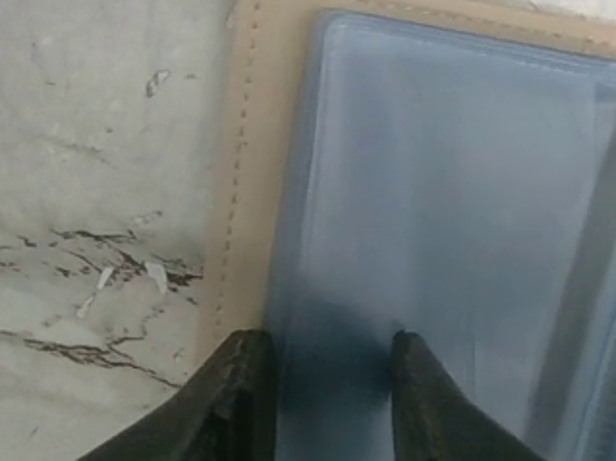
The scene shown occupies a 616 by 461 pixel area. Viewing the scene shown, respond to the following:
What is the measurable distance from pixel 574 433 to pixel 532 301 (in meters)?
0.03

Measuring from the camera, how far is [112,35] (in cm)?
14.5

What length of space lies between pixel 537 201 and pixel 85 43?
0.08 m

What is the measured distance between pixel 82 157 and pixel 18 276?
2.6 cm

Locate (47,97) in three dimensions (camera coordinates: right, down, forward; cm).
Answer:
(-4.5, -2.3, 14.8)

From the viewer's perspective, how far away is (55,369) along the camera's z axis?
16.3cm

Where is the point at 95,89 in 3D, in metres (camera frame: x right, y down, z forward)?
(-0.036, -0.024, 0.147)

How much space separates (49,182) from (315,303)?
0.05 meters

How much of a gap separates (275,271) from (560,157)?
0.06 meters

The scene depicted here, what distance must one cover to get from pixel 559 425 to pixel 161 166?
9.1cm

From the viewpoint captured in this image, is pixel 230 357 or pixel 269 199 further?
pixel 269 199

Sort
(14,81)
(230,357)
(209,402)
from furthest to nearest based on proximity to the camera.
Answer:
(14,81) → (230,357) → (209,402)

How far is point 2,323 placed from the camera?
6.33 inches

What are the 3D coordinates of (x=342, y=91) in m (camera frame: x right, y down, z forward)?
(0.006, -0.024, 0.143)

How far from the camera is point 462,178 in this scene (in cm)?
14.7

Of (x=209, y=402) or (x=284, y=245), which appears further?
(x=284, y=245)

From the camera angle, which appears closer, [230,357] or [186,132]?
[230,357]

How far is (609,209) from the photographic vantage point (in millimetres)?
148

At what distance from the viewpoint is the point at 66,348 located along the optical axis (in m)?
0.16

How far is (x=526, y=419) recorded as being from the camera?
0.16m

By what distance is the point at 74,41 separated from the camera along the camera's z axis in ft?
0.48

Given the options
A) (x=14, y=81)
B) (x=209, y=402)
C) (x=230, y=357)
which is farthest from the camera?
(x=14, y=81)

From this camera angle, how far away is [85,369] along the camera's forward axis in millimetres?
163
